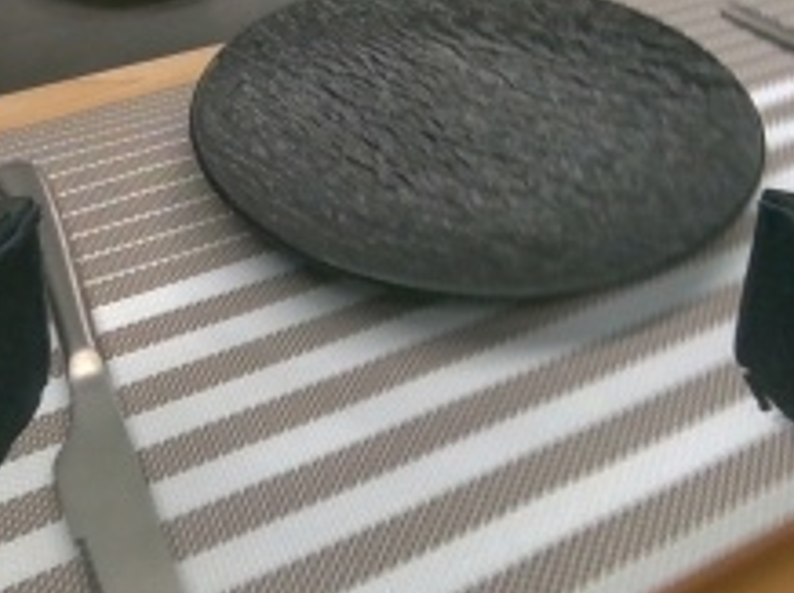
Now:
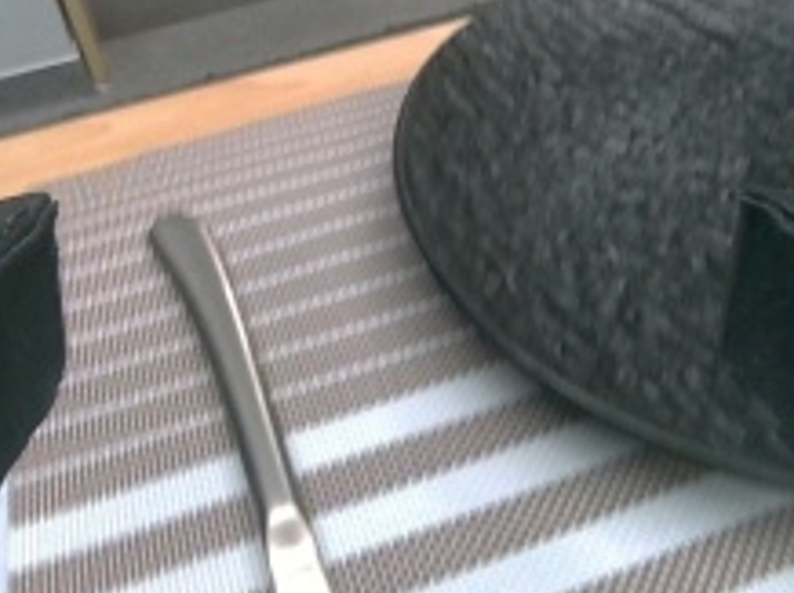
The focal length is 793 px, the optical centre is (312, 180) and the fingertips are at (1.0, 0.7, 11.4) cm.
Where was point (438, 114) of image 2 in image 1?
[231, 77]
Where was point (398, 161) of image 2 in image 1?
[194, 110]
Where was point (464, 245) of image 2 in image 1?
[239, 164]
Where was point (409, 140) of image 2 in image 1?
[205, 95]
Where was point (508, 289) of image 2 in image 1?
[269, 189]
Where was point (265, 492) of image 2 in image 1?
[71, 346]
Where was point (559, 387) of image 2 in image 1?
[320, 259]
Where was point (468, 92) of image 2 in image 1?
[256, 62]
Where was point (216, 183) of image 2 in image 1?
[54, 145]
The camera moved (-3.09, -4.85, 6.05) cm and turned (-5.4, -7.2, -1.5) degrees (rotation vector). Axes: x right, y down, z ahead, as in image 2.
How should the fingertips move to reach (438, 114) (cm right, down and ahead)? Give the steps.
Match in image 1: (231, 77)
Lens distortion: small
Without the rotation = (231, 77) rotated by (5.4, 7.2, 1.5) degrees = (334, 0)
Shift in y = 0 - 114 = -114 px
Pixels from centre = 0 - 180 = -180 px
Depth = (focal length · move down - pixels from centre · move ahead) / shift = (793 · (-4.85) - (-180) · 6.05) / (-114) = (-3846.05 - (-1089)) / (-114) = -2757.05 / (-114) = 24.2 cm
Right of the camera = (x - centre x) · depth / focal length = (438 - 312) · 24.2 / 793 = 3.8 cm
Down from the camera = (y - centre y) · depth / focal length = (114 - 180) · 24.2 / 793 = -2.0 cm
From the fingertips = (right, down, depth) - fingertips = (3.8, -2.0, 24.2) - (1.0, 0.7, 11.4) = (2.8, -2.7, 12.8) cm
Would the fingertips close on that exact spot? no
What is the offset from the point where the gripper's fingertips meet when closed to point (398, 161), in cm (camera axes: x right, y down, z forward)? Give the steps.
Match in image 1: (194, 110)
Lens distortion: small
Without the rotation = (194, 110) rotated by (5.4, 7.2, 1.5) degrees = (297, 33)
Shift in y = 33 - 161 = -128 px
Pixels from centre = 33 - 180 = -147 px
Depth = (focal length · move down - pixels from centre · move ahead) / shift = (793 · (-4.85) - (-147) · 6.05) / (-128) = (-3846.05 - (-889.35)) / (-128) = -2956.7 / (-128) = 23.1 cm
Right of the camera = (x - centre x) · depth / focal length = (398 - 312) · 23.1 / 793 = 2.5 cm
Down from the camera = (y - centre y) · depth / focal length = (161 - 180) · 23.1 / 793 = -0.6 cm
From the fingertips = (right, down, depth) - fingertips = (2.5, -0.6, 23.1) - (1.0, 0.7, 11.4) = (1.5, -1.3, 11.7) cm
Would the fingertips close on that exact spot? no
